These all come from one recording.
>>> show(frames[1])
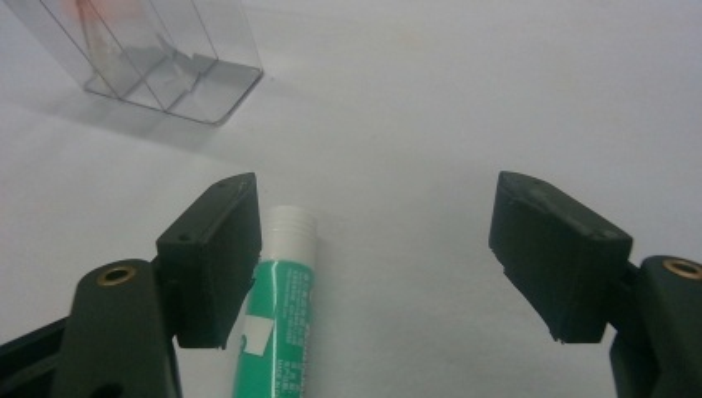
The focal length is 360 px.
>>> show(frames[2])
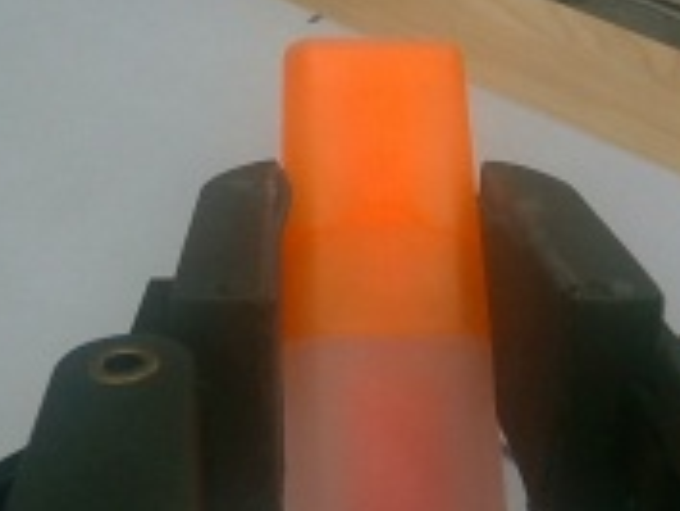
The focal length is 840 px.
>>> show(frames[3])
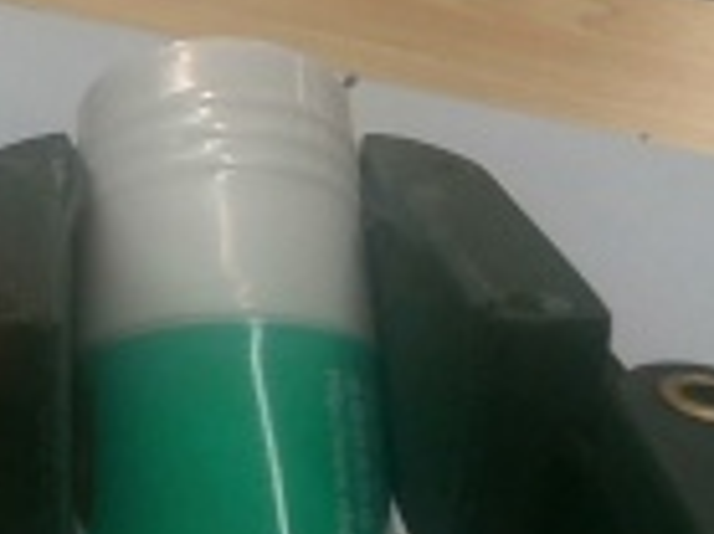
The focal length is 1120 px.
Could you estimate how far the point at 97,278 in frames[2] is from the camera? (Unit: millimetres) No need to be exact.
282 millimetres
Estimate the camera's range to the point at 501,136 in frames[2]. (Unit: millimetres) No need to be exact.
326 millimetres
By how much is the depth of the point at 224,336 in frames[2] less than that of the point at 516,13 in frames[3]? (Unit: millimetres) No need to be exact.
326 millimetres
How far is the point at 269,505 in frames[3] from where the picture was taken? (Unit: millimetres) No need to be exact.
84 millimetres
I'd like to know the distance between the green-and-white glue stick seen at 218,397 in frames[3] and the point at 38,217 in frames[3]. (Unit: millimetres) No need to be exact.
20 millimetres
